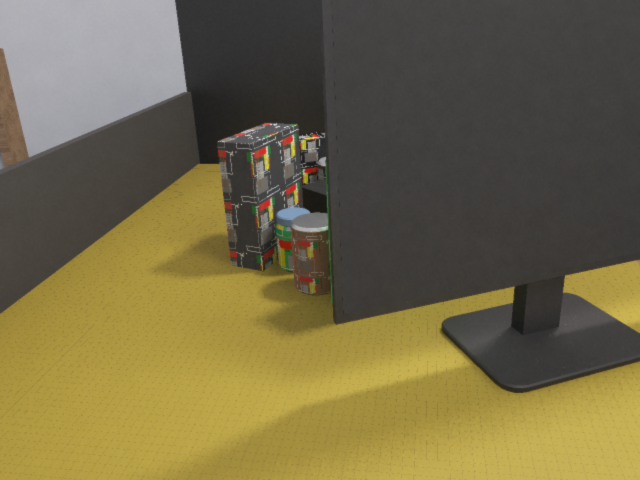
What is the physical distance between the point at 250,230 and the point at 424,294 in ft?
1.276

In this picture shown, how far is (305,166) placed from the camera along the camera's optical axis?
1244 mm

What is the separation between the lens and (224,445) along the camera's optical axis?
2.018 feet

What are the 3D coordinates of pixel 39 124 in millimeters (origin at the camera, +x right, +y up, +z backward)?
(-1340, 552, -2857)

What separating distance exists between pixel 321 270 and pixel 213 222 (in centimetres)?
41.2

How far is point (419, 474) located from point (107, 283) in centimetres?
62.9

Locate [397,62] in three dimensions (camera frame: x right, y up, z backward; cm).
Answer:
(7.4, 16.9, -57.0)

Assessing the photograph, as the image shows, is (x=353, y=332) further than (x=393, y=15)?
Yes

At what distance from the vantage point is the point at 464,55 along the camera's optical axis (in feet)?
1.933

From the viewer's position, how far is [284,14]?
1.510 meters

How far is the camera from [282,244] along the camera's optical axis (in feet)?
3.185

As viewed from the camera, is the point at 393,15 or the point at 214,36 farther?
the point at 214,36

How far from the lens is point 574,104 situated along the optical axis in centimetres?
65.1

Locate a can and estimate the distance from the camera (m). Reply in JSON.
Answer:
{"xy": [311, 253], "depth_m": 0.880}

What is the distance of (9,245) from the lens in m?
0.921

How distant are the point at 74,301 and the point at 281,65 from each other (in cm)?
88.3

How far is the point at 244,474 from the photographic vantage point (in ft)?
1.891

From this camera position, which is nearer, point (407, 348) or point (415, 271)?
point (415, 271)
